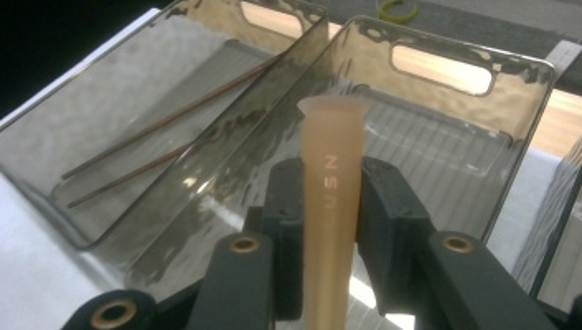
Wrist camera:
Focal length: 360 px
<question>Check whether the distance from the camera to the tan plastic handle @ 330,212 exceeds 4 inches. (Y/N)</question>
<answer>N</answer>
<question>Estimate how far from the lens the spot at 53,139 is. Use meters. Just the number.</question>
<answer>0.316</answer>
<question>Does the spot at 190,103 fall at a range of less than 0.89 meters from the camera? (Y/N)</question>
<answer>Y</answer>
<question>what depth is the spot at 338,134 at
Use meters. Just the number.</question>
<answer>0.081</answer>
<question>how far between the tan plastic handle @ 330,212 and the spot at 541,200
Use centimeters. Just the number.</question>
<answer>25.1</answer>
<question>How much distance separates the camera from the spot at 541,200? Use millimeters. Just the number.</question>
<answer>261</answer>
